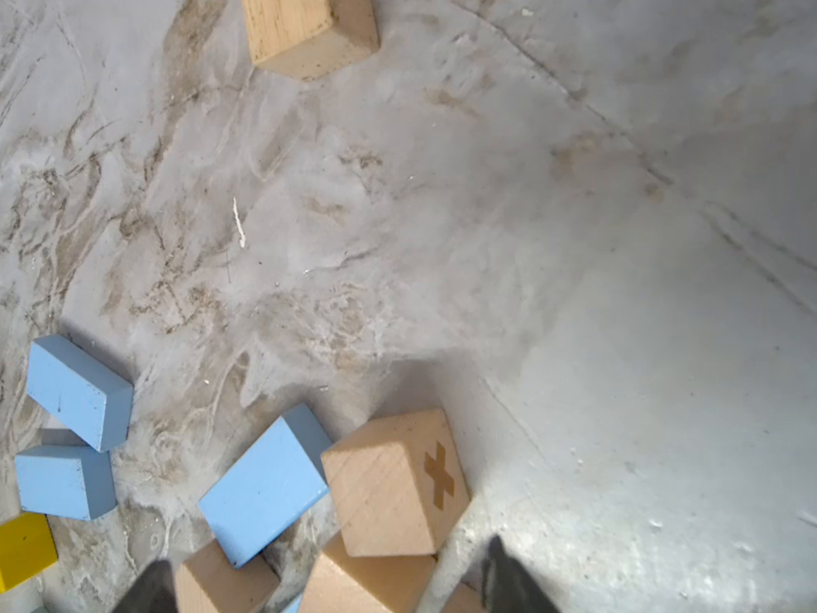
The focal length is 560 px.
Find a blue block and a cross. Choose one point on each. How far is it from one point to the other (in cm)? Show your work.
Blue block: pixel (271, 484), depth ≈ 20.0 cm
Cross: pixel (441, 476), depth ≈ 16.3 cm
Offset in the image plane ≈ 5.6 cm
Depth offset = 20.0 − 16.3 = 3.7 cm
Straight-line distance = √(offset in the image plane² + depth offset²) = √(5.6² + 3.7²) = 6.7 cm
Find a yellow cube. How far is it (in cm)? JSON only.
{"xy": [11, 553], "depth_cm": 29.2}
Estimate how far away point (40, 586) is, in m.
0.321
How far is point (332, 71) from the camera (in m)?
0.188
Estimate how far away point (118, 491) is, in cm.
27.3
